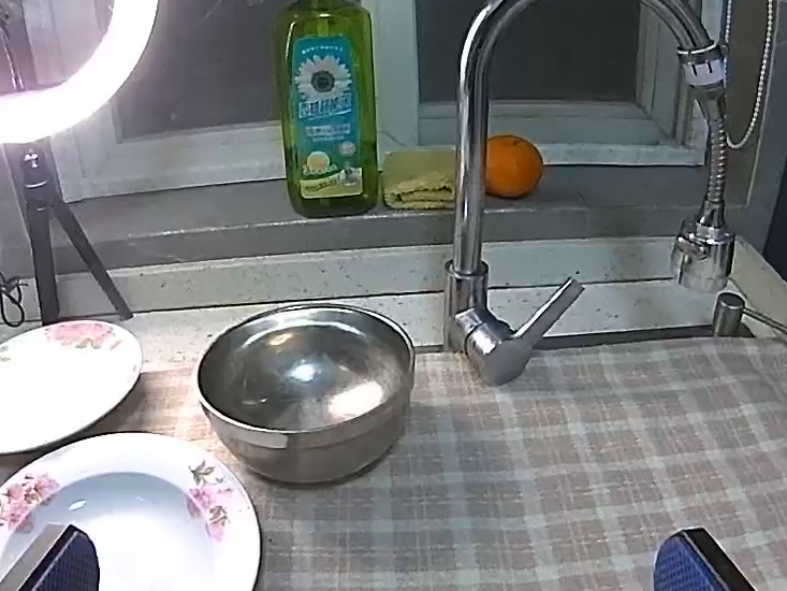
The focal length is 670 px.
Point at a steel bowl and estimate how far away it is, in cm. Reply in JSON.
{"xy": [307, 389], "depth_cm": 46.6}
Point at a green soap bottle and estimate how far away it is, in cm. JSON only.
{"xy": [325, 74], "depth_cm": 56.5}
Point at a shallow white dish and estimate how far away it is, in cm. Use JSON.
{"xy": [170, 520], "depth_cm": 41.0}
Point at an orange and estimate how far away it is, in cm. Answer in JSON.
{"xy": [510, 161], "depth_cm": 64.4}
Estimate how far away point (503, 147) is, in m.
0.648
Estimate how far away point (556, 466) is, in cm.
44.1
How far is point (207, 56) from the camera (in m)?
0.684
